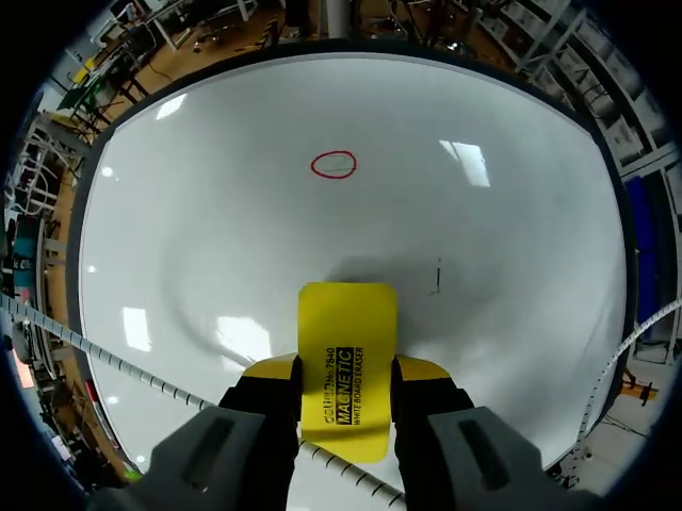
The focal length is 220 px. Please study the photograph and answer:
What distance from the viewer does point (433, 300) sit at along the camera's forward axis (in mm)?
143

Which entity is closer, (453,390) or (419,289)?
(453,390)

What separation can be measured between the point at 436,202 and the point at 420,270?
0.05 meters

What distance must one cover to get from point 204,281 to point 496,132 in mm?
292

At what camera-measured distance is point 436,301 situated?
0.14m

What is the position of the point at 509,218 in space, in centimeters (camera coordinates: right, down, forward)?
(13.7, -3.5, 15.0)

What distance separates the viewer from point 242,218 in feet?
0.49

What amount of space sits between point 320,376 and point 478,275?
128 mm

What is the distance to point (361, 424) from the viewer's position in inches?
3.46

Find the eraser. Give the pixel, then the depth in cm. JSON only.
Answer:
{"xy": [345, 351], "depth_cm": 9.6}

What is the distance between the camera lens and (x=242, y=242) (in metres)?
0.15

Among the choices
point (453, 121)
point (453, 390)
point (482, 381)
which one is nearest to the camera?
point (453, 390)

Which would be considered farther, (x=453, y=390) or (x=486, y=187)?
(x=486, y=187)

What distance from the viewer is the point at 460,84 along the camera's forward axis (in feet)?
0.54

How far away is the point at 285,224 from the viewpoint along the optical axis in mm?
148

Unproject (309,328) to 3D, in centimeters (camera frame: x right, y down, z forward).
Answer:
(-1.7, 3.1, 9.9)

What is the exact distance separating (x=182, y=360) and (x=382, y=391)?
0.16m

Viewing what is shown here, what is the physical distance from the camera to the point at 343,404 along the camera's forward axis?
0.09m
